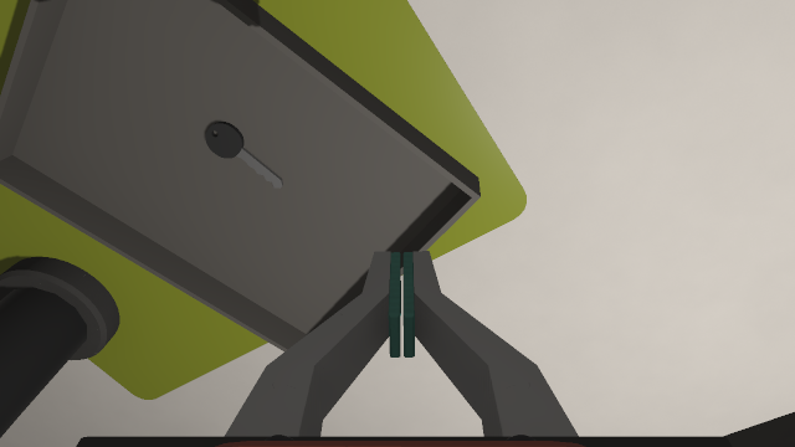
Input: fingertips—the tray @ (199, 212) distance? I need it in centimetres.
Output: 24.5 cm
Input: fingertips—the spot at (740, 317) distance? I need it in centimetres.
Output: 31.8 cm
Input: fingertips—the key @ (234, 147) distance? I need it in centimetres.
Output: 20.8 cm
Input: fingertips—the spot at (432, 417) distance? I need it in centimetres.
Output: 33.0 cm
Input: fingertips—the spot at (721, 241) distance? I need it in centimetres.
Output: 27.1 cm
